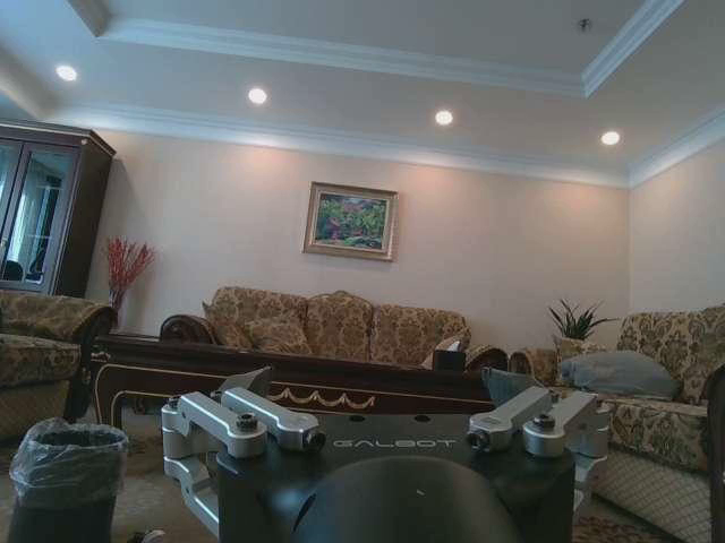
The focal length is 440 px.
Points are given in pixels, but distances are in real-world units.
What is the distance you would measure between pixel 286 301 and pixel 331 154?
1.461 m

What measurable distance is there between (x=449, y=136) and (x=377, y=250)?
1.211 meters

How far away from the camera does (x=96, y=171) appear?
145.59 inches

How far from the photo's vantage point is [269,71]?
325.9 centimetres

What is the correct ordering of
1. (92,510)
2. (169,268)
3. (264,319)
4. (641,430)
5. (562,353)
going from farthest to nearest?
1. (169,268)
2. (264,319)
3. (562,353)
4. (641,430)
5. (92,510)

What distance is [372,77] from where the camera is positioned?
3212 millimetres

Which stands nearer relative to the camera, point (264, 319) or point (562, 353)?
point (562, 353)

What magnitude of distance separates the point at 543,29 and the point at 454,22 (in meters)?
0.551

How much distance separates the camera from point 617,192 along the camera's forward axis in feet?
13.599

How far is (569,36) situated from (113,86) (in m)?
3.497

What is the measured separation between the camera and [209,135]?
402.1 cm

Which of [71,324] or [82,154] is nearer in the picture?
[71,324]

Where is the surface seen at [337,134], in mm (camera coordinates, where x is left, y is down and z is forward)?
(179, -1289, 4048)

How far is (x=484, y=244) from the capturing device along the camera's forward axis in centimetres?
398.6

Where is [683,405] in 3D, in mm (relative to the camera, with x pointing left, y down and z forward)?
(-1286, 516, 1724)

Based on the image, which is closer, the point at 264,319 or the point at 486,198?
the point at 264,319

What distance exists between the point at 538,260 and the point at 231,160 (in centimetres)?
291.6

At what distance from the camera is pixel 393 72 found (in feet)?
10.253

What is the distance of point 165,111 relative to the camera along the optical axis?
3989mm

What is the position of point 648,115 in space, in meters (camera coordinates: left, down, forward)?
(-2.223, -1.213, 3.337)

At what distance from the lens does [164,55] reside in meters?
3.200

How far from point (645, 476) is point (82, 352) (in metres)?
2.588

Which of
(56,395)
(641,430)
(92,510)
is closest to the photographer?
(92,510)
